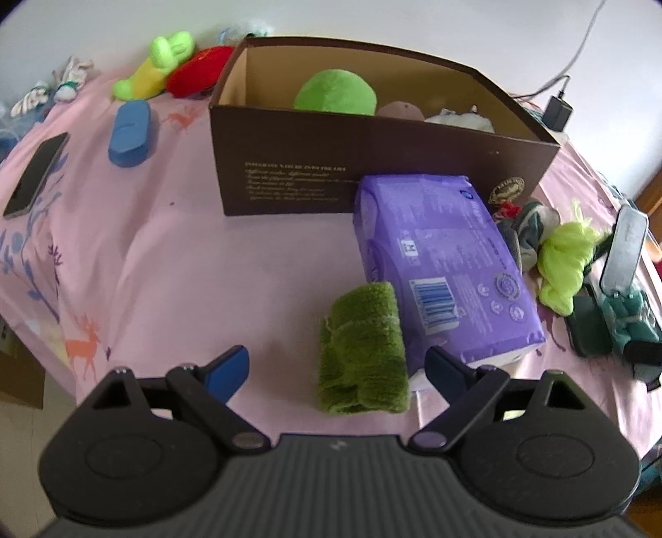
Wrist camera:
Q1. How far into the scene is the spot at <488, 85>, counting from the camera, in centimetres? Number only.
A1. 31.4

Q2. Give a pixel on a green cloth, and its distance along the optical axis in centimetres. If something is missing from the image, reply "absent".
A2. <364, 352>, 14.8cm

